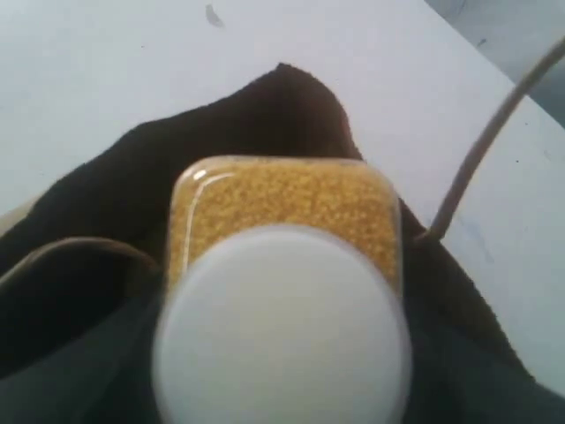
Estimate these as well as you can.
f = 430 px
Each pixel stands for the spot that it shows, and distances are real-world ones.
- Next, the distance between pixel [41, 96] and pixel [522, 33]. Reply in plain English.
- A string stretched from pixel [41, 96] to pixel [522, 33] would measure 0.528 m.
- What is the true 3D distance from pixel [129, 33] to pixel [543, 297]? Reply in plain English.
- In the real scene, pixel [129, 33] and pixel [543, 297] are separated by 0.475 m, point to point.
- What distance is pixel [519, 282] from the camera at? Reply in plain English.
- Pixel [519, 282] has a depth from the camera of 0.389 m.
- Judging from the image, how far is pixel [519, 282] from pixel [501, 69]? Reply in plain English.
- Pixel [519, 282] and pixel [501, 69] are 0.229 m apart.
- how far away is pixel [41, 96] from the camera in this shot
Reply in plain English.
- The image puts pixel [41, 96] at a depth of 0.434 m.
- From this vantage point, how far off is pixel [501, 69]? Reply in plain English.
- Looking through the camera, pixel [501, 69] is about 0.473 m away.
